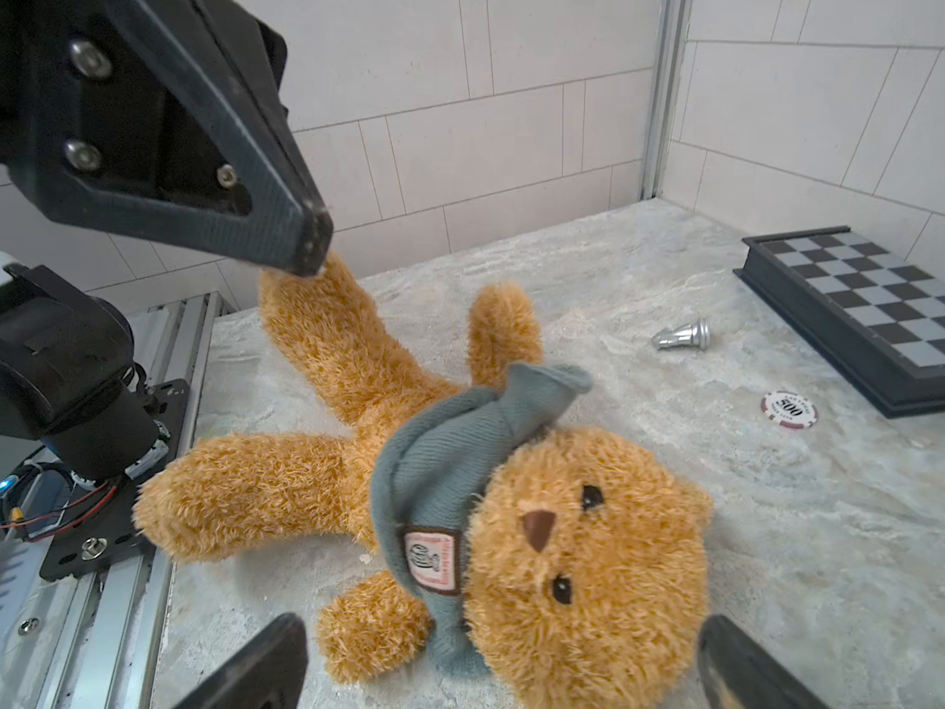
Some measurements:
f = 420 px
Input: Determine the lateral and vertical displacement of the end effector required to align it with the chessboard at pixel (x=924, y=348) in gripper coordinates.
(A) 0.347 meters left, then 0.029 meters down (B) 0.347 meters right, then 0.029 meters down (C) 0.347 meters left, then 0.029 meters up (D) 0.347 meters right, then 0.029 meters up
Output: (B)
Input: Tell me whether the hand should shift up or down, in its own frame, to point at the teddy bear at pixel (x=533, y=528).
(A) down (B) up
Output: (A)
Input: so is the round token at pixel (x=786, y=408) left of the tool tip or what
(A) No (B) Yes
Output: (A)
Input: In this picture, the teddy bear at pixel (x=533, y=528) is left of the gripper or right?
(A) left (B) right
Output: (B)
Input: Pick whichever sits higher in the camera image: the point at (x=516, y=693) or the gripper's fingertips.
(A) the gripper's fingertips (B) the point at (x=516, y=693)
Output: (A)
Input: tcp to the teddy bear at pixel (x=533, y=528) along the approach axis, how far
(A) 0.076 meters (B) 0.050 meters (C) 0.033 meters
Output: (A)
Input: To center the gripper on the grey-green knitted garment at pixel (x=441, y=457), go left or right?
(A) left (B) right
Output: (A)
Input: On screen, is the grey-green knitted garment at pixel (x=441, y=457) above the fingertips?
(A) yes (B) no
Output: (A)
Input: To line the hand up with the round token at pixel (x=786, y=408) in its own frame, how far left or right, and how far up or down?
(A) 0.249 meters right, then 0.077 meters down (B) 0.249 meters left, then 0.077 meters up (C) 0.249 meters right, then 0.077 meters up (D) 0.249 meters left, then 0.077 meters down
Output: (A)
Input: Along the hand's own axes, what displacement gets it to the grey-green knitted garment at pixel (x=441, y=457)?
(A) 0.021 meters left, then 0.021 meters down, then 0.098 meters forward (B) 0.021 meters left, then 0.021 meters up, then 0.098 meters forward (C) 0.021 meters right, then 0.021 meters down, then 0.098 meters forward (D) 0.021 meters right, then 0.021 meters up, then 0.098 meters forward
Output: (A)
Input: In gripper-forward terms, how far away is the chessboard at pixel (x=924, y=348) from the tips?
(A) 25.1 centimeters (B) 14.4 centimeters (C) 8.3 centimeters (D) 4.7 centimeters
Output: (A)
